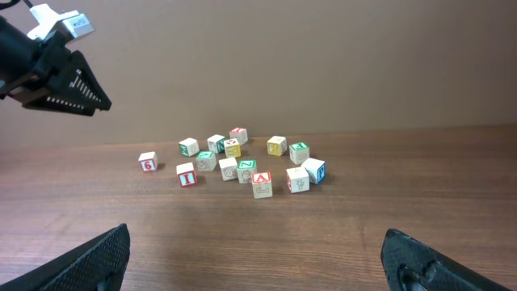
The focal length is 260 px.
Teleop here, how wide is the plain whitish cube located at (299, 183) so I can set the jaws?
The plain whitish cube located at (299, 183) measures 1.4 inches across.
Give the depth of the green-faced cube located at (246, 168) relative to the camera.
Relative to the camera, the green-faced cube located at (246, 168) sits at a depth of 18.0 inches.
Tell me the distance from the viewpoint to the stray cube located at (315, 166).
The stray cube located at (315, 166) sits 17.1 inches from the camera.
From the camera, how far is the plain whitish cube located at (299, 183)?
The estimated depth of the plain whitish cube located at (299, 183) from the camera is 16.4 inches.
